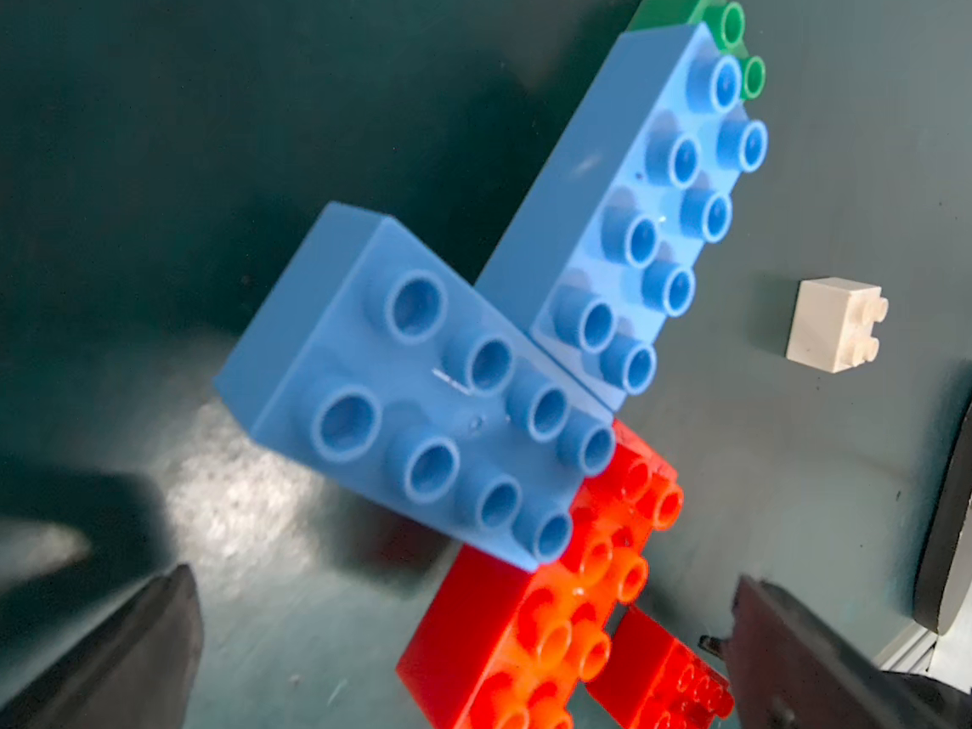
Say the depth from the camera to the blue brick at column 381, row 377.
7.4cm
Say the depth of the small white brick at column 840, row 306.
22.2cm
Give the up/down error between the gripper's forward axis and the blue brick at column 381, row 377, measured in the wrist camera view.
4.6cm up
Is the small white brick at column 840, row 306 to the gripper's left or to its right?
right
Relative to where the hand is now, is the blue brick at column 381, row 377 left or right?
left
